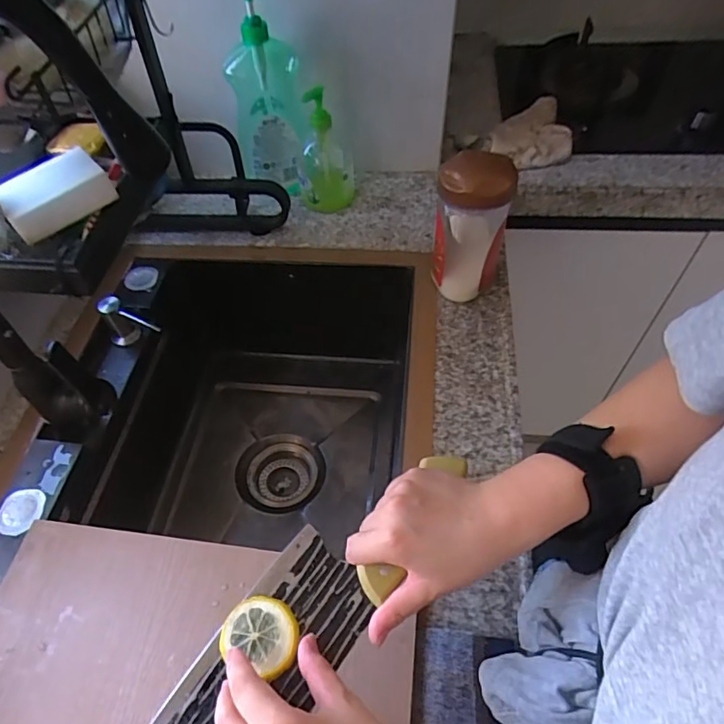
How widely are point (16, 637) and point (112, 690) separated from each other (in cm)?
10.6

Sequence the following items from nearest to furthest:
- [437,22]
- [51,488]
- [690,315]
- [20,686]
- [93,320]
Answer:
[690,315], [20,686], [51,488], [93,320], [437,22]

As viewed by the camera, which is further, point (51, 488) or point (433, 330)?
point (433, 330)

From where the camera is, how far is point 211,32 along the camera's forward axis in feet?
2.186

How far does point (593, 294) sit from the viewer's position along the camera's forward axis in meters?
1.095

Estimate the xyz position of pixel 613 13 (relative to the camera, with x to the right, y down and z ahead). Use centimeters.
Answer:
(45.6, -63.3, 101.5)

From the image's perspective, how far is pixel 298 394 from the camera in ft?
2.780

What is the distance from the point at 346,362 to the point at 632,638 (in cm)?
66.7

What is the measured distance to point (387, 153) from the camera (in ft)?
3.505

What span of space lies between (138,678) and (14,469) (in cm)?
28.5

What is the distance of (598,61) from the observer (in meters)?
1.020

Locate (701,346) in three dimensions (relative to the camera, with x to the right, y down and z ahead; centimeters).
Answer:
(19.5, -0.8, 31.0)

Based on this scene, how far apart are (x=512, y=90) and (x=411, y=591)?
92.0 centimetres

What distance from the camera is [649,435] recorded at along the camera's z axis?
1.091 feet

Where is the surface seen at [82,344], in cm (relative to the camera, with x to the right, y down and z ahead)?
(-36.0, -2.2, 64.0)

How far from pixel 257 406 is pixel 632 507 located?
2.011ft

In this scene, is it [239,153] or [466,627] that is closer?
[466,627]

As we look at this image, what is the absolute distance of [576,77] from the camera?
997 mm

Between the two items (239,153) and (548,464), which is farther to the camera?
(239,153)

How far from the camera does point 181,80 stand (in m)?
0.681

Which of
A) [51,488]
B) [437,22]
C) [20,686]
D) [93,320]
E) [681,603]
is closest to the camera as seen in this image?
[681,603]

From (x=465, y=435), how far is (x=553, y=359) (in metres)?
0.761

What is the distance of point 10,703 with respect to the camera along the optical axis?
388 millimetres
